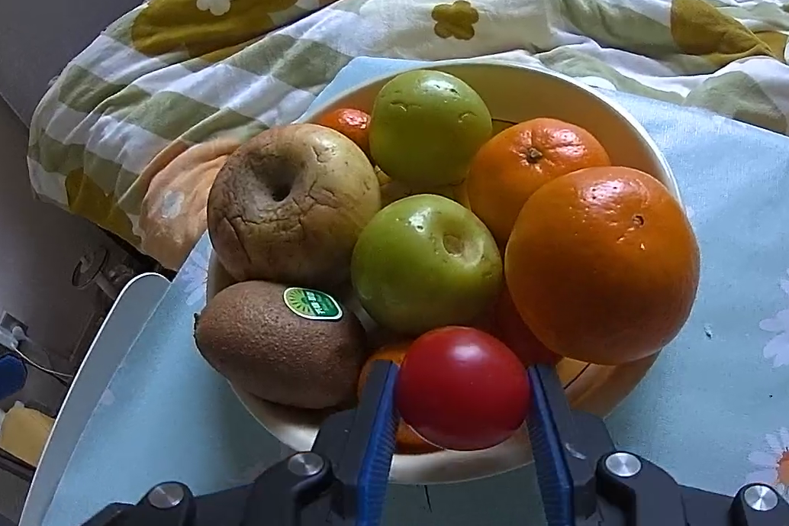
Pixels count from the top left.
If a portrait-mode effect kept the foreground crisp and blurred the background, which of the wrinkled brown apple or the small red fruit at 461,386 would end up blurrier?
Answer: the wrinkled brown apple
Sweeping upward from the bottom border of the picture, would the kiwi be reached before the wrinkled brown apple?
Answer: yes
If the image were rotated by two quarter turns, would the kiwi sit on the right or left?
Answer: right
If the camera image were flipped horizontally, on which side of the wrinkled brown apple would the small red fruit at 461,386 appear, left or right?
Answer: left
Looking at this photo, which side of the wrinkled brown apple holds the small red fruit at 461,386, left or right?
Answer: right
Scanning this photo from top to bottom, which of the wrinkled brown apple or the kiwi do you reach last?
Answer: the kiwi
